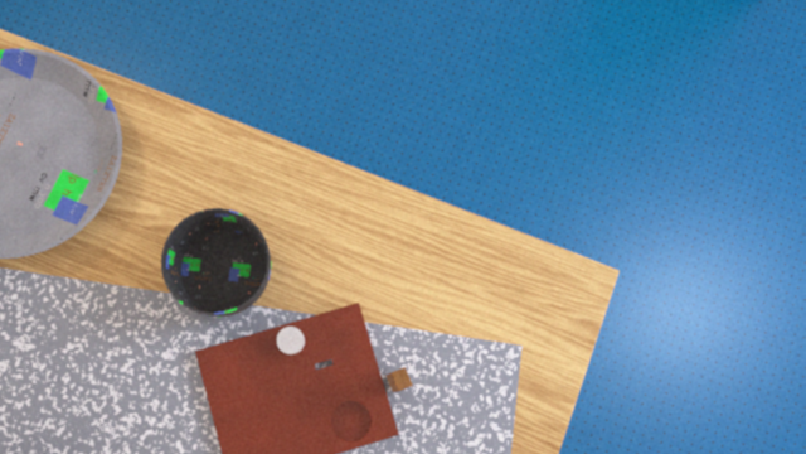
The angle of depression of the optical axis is 75°.
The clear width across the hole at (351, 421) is 4.2 cm.
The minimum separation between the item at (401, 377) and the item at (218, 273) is 15.1 cm.
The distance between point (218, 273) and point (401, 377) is 22.8 cm.
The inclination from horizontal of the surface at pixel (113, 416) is 0°.
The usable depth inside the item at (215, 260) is 5.4 cm.
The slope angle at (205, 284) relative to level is 0°.
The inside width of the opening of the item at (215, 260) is 10.4 cm.
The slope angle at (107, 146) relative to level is 29°.
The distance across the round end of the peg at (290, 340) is 2.8 cm.
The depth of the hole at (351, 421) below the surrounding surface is 0.7 cm.
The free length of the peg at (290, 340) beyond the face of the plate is 1.5 cm.
